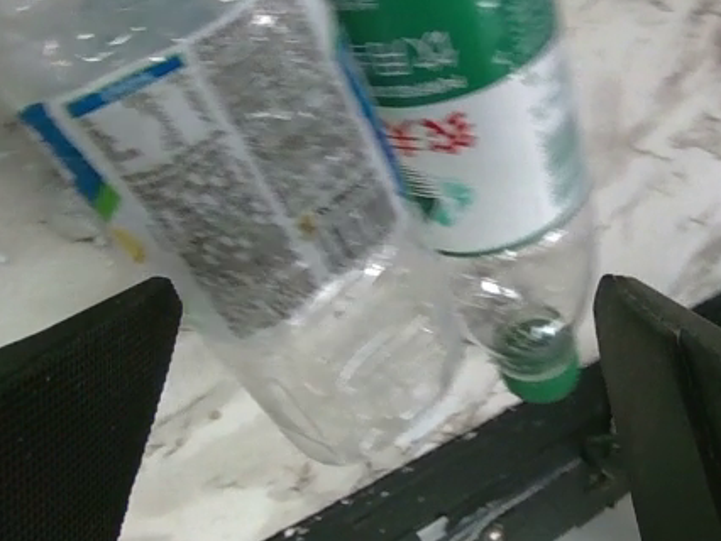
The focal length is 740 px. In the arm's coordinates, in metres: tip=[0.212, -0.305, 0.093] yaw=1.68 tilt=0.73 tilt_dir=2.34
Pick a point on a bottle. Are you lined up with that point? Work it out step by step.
Bottle: at (166, 66)
Where the gripper would land if lowered straight down: (332, 248)
Error right in the image ~ -0.031 m
Error up in the image ~ 0.046 m
Image right, in the arm's axes = (cos(yaw), sin(yaw)) = (cos(1.68), sin(1.68)) = (-0.109, 0.994)
Image up, in the arm's axes = (-sin(yaw), cos(yaw)) = (-0.994, -0.109)
Move = error right * image right + error up * image up = -0.031 * (-0.109, 0.994) + 0.046 * (-0.994, -0.109) = (-0.042, -0.036) m
Target = tip + move = (0.212, -0.305) + (-0.042, -0.036) = (0.170, -0.341) m
Length of the move = sqrt((-0.042)**2 + (-0.036)**2) = 0.055 m
Lined up (within 0.02 m)? 0.055 >= 0.02, so no
